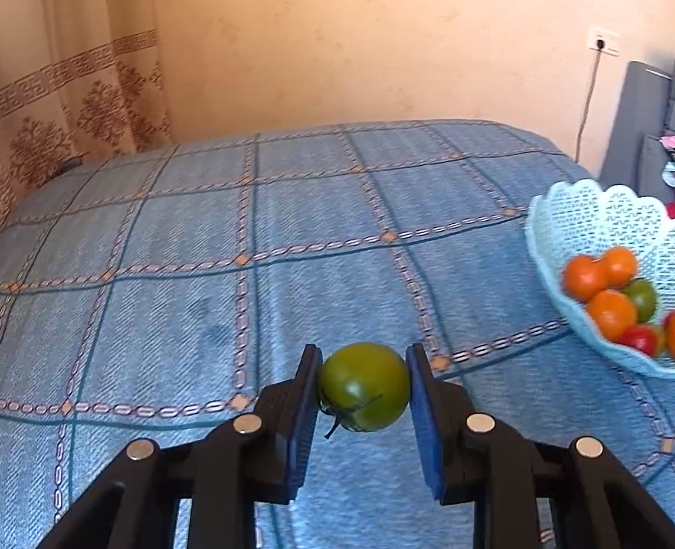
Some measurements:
(1) Report the point-to-point distance between the spot at pixel (632, 280) and the spot at pixel (346, 471).
(A) 16.7 inches
(B) 10.4 inches
Solution: (B) 10.4 inches
(2) What distance is the spot at pixel (222, 91) from the camera at?
(A) 20.9 inches
(B) 6.3 inches
(C) 38.1 inches
(D) 11.5 inches
Solution: (C) 38.1 inches
(3) How far apart, point to point, are the spot at pixel (392, 408) and the spot at pixel (222, 91)?
(A) 27.1 inches
(B) 43.7 inches
Solution: (B) 43.7 inches
(4) For this image, is the spot at pixel (123, 74) less than 10 inches away from the camera?
(A) Yes
(B) No
Solution: (B) No
(5) Camera-to-spot at pixel (392, 408) range?
(A) 4.2 inches
(B) 2.4 inches
(C) 1.3 inches
(D) 7.3 inches
Solution: (A) 4.2 inches
(6) distance camera the spot at pixel (346, 471)
(A) 6.9 inches
(B) 3.6 inches
(C) 1.9 inches
Solution: (A) 6.9 inches
(7) Is the spot at pixel (386, 84) less than 70 inches away from where the picture was taken?
(A) No
(B) Yes
Solution: (B) Yes
